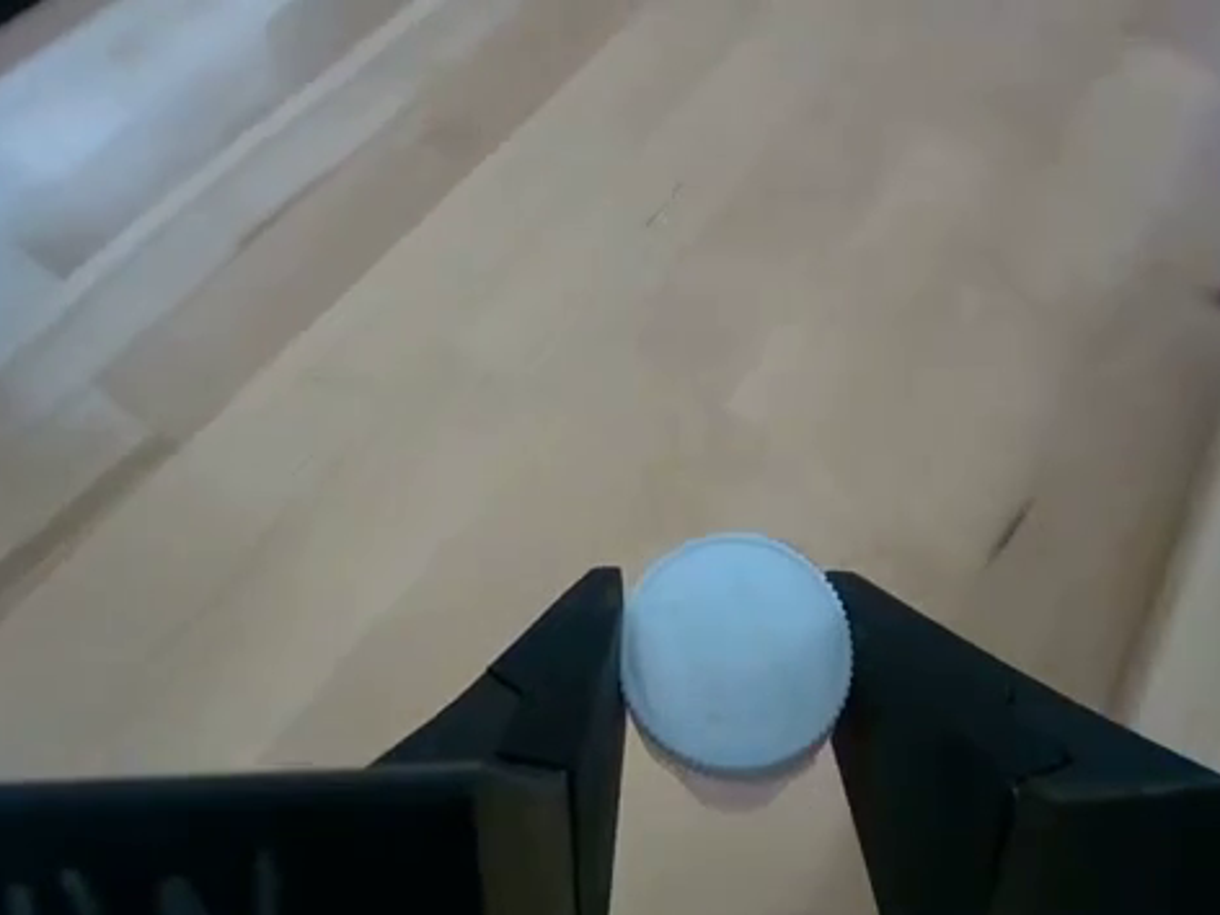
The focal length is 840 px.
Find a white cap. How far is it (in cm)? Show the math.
Pixel: (732, 629)
Edge pixels: (736, 533), (736, 779)
Apparent size = 779 - 533 = 246 px
True size ≈ 2.7 cm
Depth = focal length · true size / apparent size = 840 · 2.7 / 246 = 9.2 cm
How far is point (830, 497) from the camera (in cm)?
26.8
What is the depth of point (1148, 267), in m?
0.31
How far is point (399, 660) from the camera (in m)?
0.24
